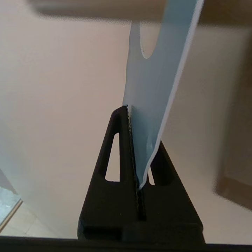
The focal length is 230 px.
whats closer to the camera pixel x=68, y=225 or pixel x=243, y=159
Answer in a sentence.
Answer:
It's pixel x=243, y=159.
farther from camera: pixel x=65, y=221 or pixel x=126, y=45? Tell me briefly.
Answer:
Pixel x=65, y=221, by depth.
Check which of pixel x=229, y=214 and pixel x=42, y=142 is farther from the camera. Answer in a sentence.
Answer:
Pixel x=42, y=142 is deeper.
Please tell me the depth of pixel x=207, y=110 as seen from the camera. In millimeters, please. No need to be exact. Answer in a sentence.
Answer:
Its depth is about 161 mm.
